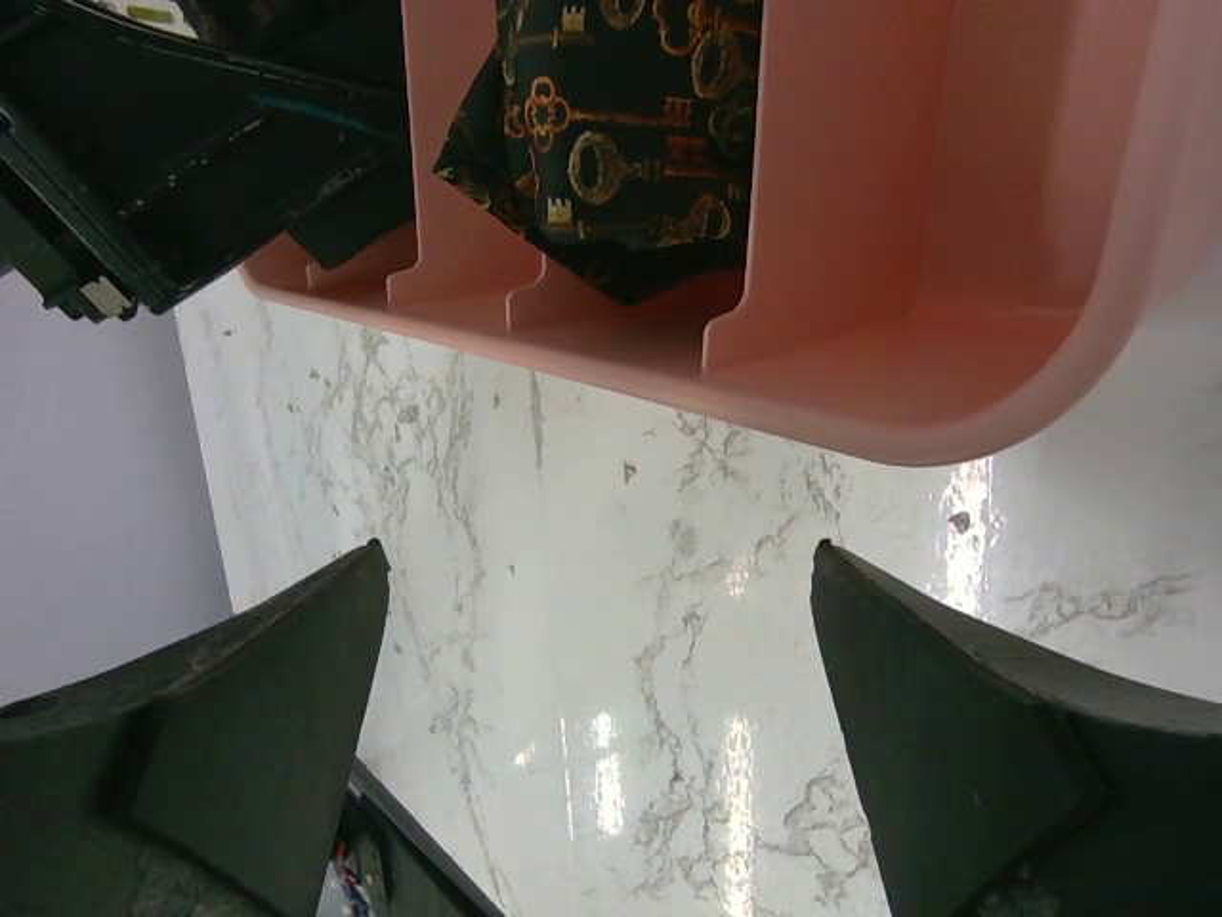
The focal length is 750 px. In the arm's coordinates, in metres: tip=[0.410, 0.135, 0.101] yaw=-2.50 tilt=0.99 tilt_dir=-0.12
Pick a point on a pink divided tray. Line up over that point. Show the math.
Pink divided tray: at (990, 172)
Going straight down, the gripper lands at: (836, 479)
Error right in the picture: about 0.035 m
Error up in the picture: about 0.077 m
Picture right, in the arm's axes = (cos(yaw), sin(yaw)) = (cos(-2.50), sin(-2.50)) = (-0.801, -0.598)
Picture up, in the arm's axes = (-sin(yaw), cos(yaw)) = (0.598, -0.801)
Move = error right * picture right + error up * picture up = 0.035 * (-0.801, -0.598) + 0.077 * (0.598, -0.801) = (0.018, -0.083) m
Target = tip + move = (0.410, 0.135) + (0.018, -0.083) = (0.428, 0.052) m
Distance to move = sqrt(0.018^2 + (-0.083)^2) = 0.085 m
Lined up to begin with (within 0.02 m)? 0.085 >= 0.02, so no
